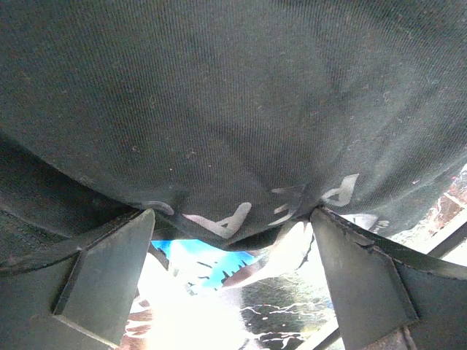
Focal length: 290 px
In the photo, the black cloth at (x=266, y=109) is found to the right of the gripper.
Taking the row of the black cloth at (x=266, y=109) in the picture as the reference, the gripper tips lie below it.
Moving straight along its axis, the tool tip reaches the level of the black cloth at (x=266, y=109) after 14 mm.
